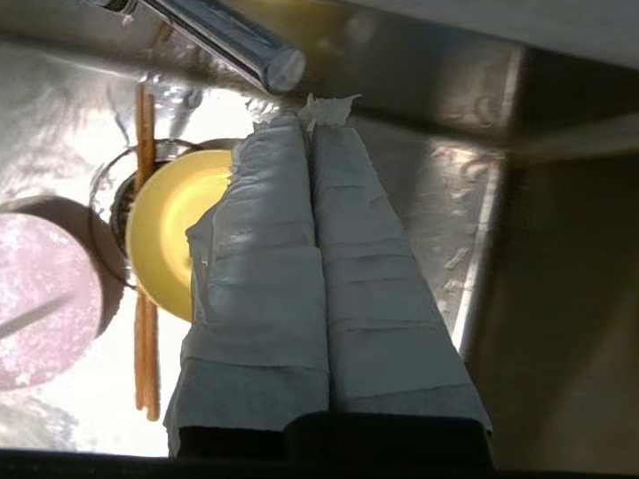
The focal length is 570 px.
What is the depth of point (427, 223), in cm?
44.0
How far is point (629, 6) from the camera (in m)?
0.222
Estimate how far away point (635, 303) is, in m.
0.276
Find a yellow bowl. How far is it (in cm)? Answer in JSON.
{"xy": [184, 189], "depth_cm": 41.1}
